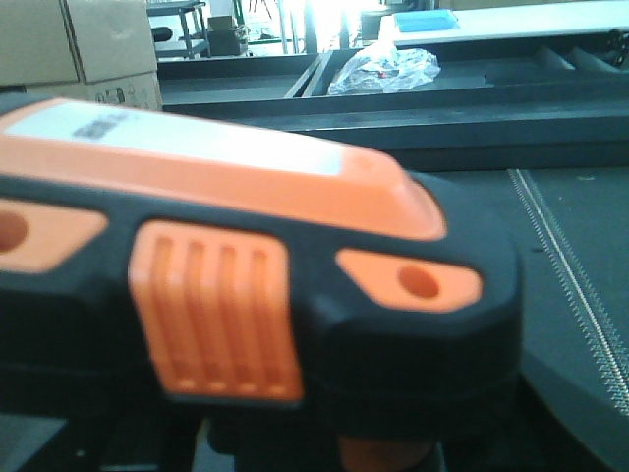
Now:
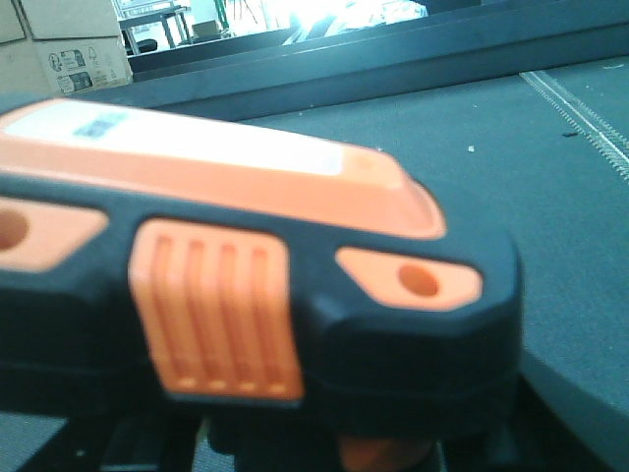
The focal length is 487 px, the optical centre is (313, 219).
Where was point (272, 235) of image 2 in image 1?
moved
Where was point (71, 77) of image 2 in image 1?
hidden
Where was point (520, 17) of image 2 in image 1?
[513, 125]
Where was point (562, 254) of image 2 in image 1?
hidden
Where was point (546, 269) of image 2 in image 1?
hidden
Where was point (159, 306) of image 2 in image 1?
moved
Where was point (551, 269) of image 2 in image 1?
hidden
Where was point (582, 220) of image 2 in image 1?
[531, 342]
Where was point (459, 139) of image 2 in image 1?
hidden
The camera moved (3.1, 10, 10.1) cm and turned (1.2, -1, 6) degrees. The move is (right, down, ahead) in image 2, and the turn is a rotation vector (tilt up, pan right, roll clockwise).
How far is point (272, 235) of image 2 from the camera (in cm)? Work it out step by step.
Same point in image 1: it moved, so can't triangulate
Depth by eye ≈ 6.6 cm
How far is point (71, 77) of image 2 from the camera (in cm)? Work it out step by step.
Same point in image 1: hidden, so can't triangulate
Depth by eye ≈ 83.3 cm
